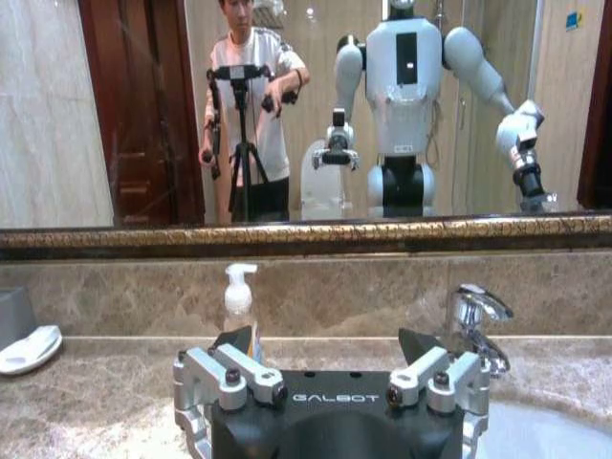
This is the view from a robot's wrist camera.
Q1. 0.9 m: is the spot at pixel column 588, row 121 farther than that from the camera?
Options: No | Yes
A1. Yes

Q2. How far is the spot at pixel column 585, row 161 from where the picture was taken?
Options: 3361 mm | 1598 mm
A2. 1598 mm

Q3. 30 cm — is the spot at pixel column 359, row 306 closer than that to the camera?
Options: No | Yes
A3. No

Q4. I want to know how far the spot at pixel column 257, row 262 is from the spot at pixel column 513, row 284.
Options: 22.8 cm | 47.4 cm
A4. 47.4 cm

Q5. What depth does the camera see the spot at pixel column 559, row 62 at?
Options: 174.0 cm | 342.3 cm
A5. 174.0 cm

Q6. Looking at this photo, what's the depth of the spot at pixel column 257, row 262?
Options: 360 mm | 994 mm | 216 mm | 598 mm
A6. 598 mm

